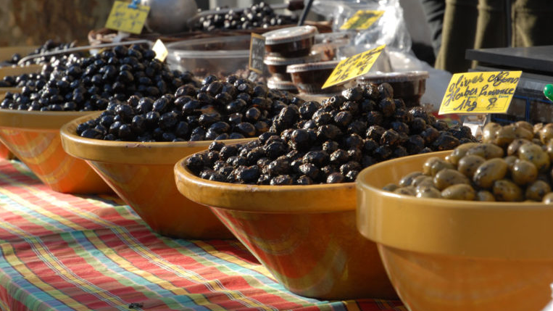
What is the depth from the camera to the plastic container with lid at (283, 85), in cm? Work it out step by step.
Edges: (266, 82), (296, 87)
Real size across the line of sight ≈ 5.9 cm
Size in pixels = √((296 - 266)² + (87 - 82)²) = 30 px
Focal length ≈ 850 px
Depth = focal length · real size / size in pixels = 850 · 5.9 / 30 = 167.2 cm
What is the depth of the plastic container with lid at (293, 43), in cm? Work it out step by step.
Edges: (264, 45), (314, 39)
Real size across the line of sight ≈ 10.1 cm
Size in pixels = √((314 - 264)² + (45 - 39)²) = 50 px
Depth = focal length · real size / size in pixels = 850 · 10.1 / 50 = 171.7 cm
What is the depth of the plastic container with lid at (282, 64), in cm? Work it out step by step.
Edges: (264, 63), (321, 60)
Real size across the line of sight ≈ 11.4 cm
Size in pixels = √((321 - 264)² + (63 - 60)²) = 57 px
Depth = focal length · real size / size in pixels = 850 · 11.4 / 57 = 170.0 cm
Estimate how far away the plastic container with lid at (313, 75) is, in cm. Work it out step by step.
Edges: (286, 69), (338, 64)
Real size across the line of sight ≈ 9.5 cm
Size in pixels = √((338 - 286)² + (69 - 64)²) = 52 px
Depth = focal length · real size / size in pixels = 850 · 9.5 / 52 = 155.3 cm
